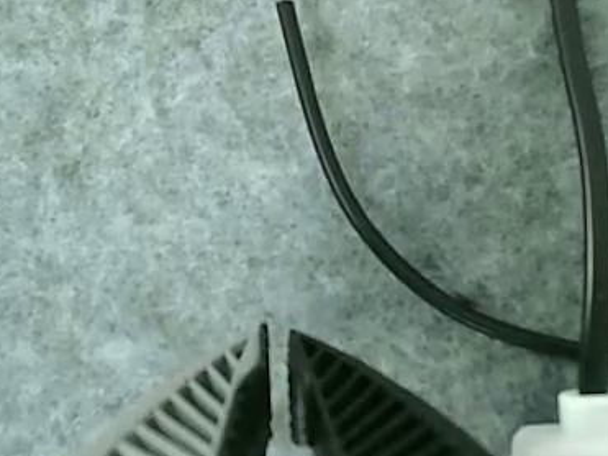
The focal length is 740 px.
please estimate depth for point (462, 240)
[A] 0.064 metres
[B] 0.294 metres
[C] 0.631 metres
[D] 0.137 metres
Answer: [D]
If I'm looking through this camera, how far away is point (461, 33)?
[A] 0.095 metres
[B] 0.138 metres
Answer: [B]
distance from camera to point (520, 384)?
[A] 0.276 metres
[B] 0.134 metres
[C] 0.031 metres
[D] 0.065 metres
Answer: [B]
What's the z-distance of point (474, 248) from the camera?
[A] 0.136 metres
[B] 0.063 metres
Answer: [A]
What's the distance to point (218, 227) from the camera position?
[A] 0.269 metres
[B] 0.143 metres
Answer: [B]
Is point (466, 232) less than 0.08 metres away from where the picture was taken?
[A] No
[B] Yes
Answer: [A]
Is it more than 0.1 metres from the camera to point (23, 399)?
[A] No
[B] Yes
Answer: [B]
